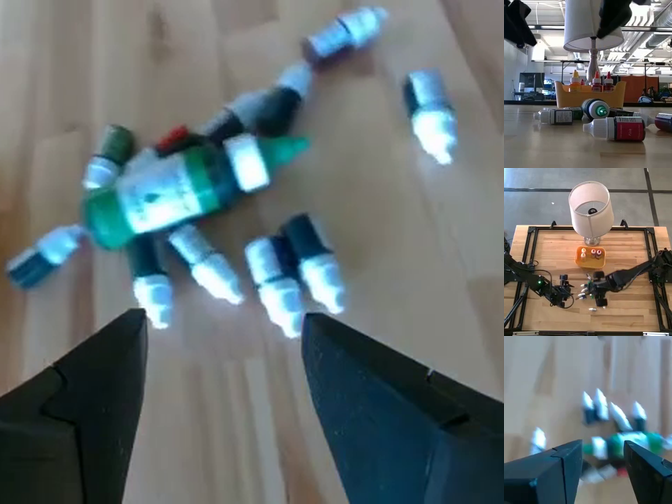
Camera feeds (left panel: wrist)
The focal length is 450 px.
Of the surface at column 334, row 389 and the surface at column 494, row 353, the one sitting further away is the surface at column 494, row 353.
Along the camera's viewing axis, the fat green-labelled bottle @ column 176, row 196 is 23 centimeters out.
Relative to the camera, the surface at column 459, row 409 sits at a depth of 7 centimeters.
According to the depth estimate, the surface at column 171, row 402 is 22 centimeters from the camera.
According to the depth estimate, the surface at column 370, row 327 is 22 centimeters from the camera.
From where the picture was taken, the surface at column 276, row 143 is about 24 centimeters away.
